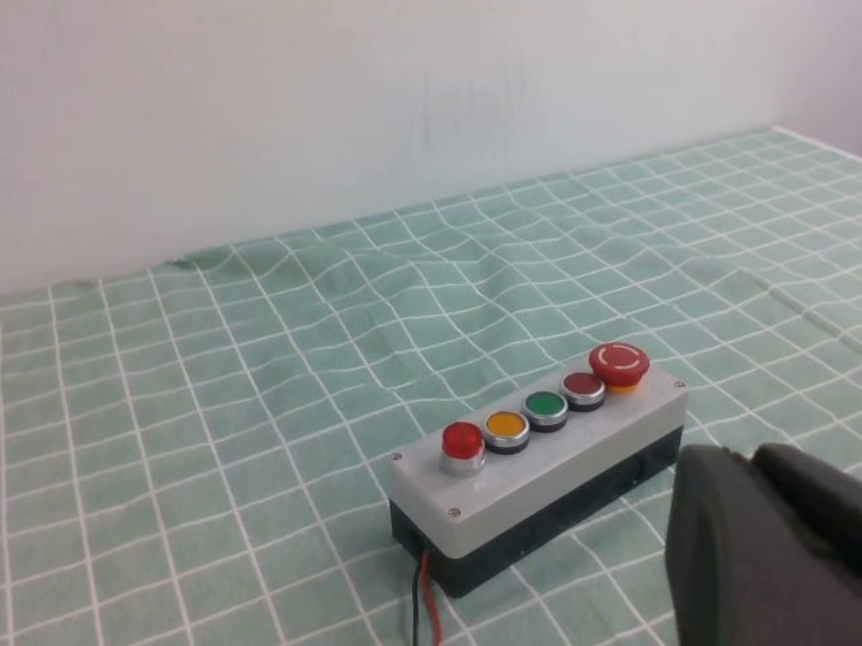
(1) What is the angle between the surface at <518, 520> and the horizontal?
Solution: 89 deg.
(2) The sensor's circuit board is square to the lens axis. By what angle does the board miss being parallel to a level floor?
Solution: 56 deg.
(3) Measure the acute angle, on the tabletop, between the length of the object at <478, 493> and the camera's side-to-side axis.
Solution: 35 deg.
